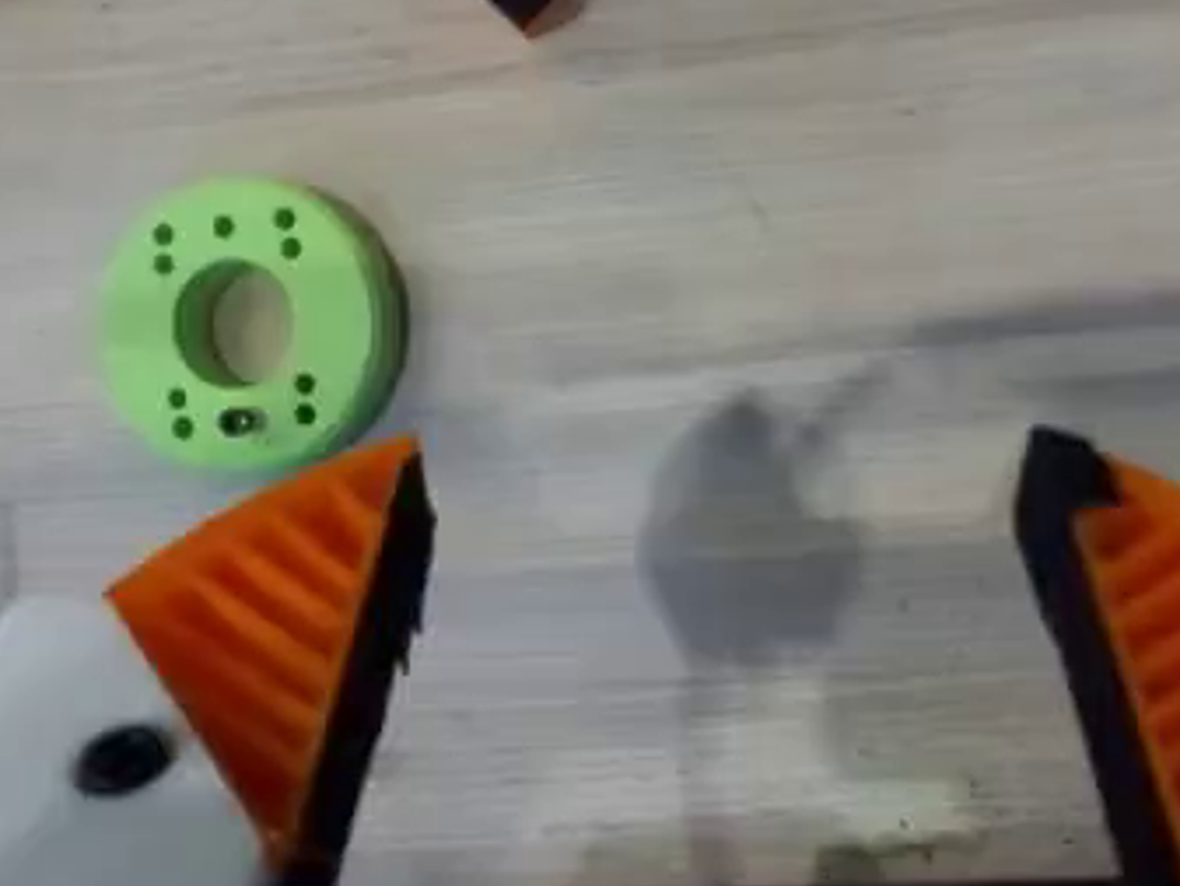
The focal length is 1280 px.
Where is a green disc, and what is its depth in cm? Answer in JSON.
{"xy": [225, 229], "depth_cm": 38.0}
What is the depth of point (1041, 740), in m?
0.365
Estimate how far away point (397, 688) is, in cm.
39.0
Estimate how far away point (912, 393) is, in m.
0.368
